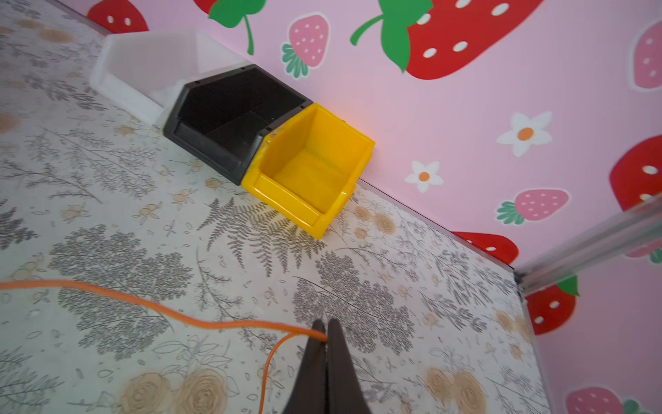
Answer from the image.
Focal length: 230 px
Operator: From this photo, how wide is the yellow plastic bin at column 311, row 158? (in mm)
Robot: 124
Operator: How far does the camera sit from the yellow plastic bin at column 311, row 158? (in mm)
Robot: 421
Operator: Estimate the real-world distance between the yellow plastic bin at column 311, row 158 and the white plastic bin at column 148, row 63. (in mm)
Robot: 282
